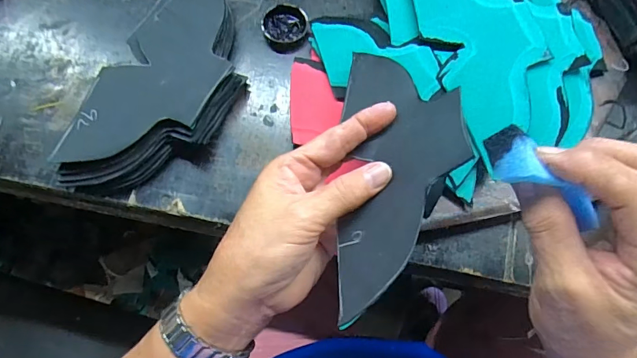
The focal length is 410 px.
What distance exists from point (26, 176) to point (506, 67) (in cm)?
39.1

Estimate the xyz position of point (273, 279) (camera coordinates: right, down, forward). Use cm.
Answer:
(-2.5, 5.5, 22.4)

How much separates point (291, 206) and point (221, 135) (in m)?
0.154

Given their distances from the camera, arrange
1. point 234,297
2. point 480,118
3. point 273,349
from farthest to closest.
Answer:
point 273,349 → point 480,118 → point 234,297

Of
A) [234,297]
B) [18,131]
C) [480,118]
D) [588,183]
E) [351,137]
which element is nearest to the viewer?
[588,183]

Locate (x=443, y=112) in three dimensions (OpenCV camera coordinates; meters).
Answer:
(0.074, -0.039, 0.246)

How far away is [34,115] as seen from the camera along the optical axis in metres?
0.356

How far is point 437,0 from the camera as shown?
1.099 feet

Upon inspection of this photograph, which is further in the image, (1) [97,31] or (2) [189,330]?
(1) [97,31]

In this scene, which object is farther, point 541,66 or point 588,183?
point 541,66

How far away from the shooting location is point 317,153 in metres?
0.255

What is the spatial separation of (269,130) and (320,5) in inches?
5.40

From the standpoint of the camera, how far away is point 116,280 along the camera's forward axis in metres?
1.010

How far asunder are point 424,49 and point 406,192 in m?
0.156

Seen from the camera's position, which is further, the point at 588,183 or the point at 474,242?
the point at 474,242

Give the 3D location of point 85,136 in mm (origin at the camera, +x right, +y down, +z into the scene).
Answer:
(-176, -32, 314)

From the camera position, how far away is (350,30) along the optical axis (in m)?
0.353

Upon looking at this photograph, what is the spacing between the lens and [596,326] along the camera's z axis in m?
0.198

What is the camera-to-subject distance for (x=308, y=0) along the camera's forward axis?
0.397m

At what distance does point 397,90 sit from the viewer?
28.5 centimetres

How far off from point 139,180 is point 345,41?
20.4cm

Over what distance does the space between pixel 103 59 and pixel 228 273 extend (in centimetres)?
26.3

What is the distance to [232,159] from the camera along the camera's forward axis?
34.9 cm
